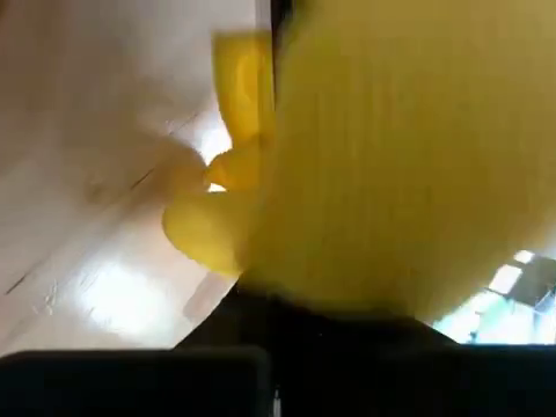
Between the point at (126, 57) and the point at (158, 152), the lens is nearest to the point at (126, 57).
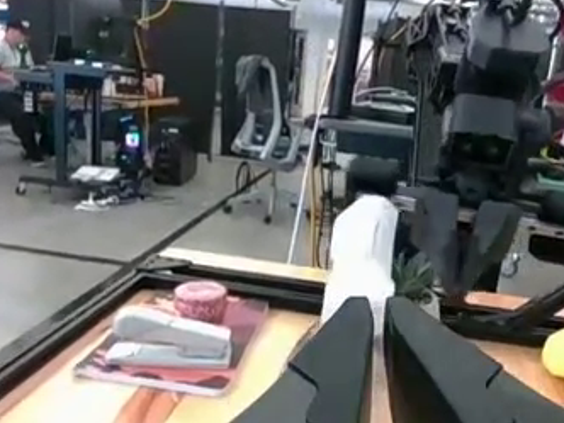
Between the point at (106, 53) and the point at (136, 236), the lens is nearest to the point at (136, 236).
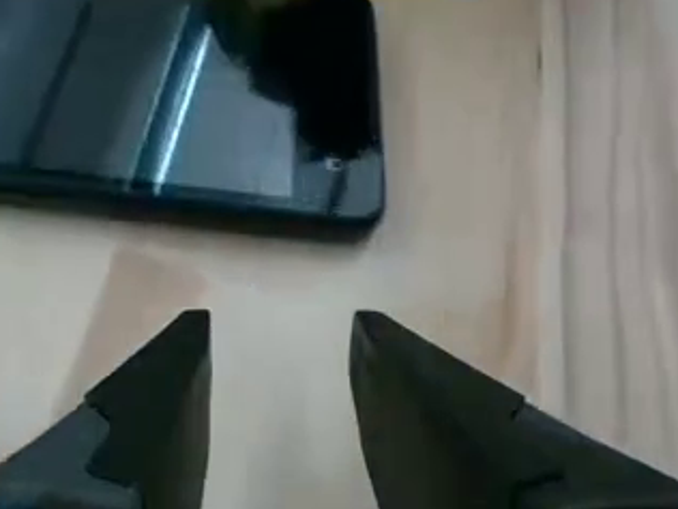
Between the point at (651, 439) and the point at (243, 462), the lens is nearest to the point at (243, 462).
